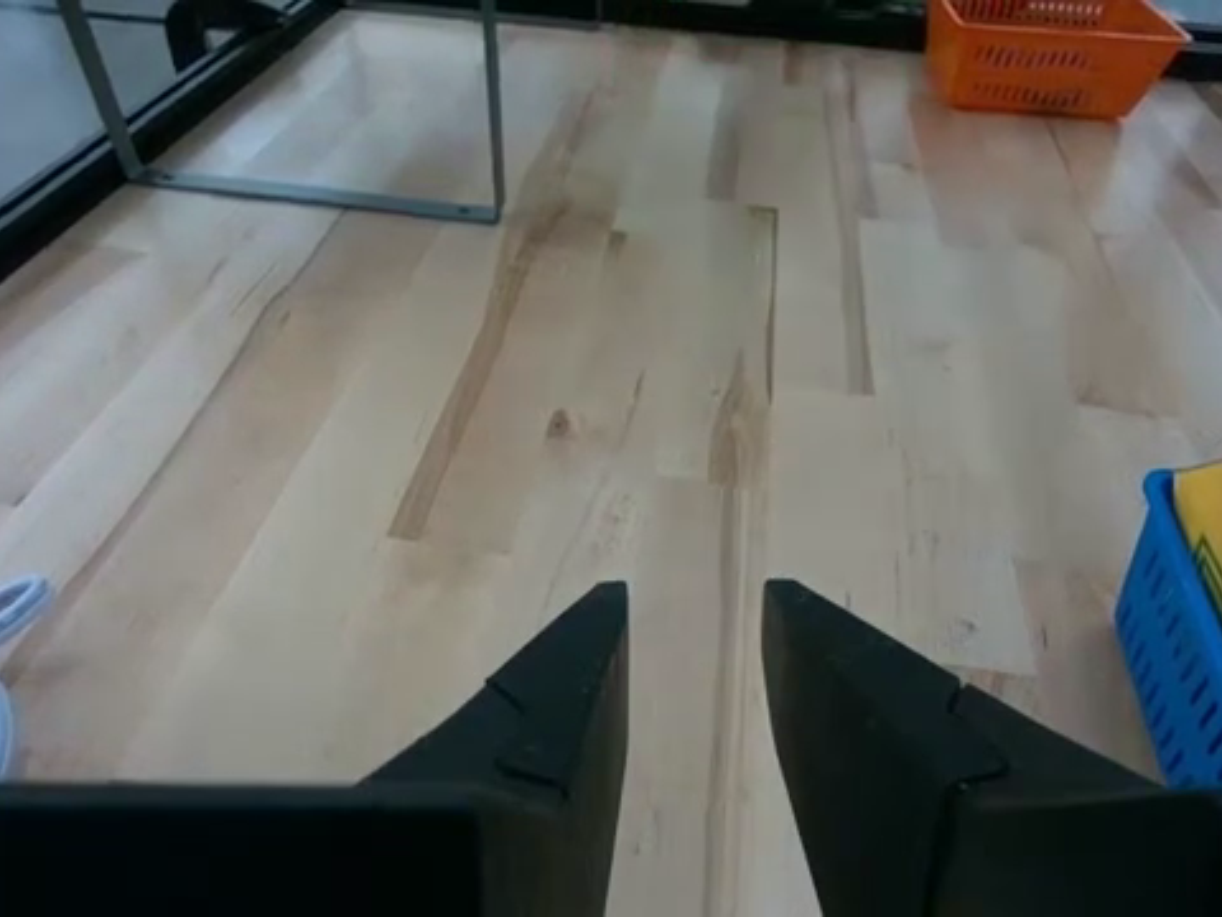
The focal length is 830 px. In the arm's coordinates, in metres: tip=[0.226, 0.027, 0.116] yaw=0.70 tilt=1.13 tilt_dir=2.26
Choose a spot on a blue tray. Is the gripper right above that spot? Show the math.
Blue tray: pixel (1213, 752)
Spot straight below the gripper: (649, 916)
Error right in the picture ≈ 0.141 m
Error up in the picture ≈ 0.031 m
Picture right, in the arm's axes = (cos(yaw), sin(yaw)) = (cos(0.70), sin(0.70)) = (0.765, 0.644)
Picture up, in the arm's axes = (-sin(yaw), cos(yaw)) = (-0.644, 0.765)
Move = error right × picture right + error up × picture up = 0.141 × (0.765, 0.644) + 0.031 × (-0.644, 0.765) = (0.088, 0.115) m
New position = tip + move = (0.226, 0.027) + (0.088, 0.115) = (0.314, 0.142) m
Length of the move = √(0.088² + 0.115²) = 0.145 m
Lined up (within 0.02 m)? 0.145 ≥ 0.02, so no
